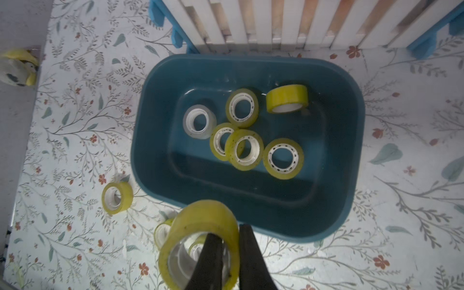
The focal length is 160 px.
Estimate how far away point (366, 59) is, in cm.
20.4
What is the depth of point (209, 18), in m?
0.19
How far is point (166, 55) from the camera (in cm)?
28.5
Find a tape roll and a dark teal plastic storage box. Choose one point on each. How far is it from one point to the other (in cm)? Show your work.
Tape roll: pixel (282, 173), depth ≈ 20.1 cm
Dark teal plastic storage box: pixel (297, 209), depth ≈ 20.1 cm
Offset across the image ≈ 4.5 cm
Depth offset = 20.1 - 20.1 = 0.0 cm
Total distance = sqrt(offset across the image^2 + depth offset^2) = sqrt(4.5^2 + 0.0^2) = 4.5 cm
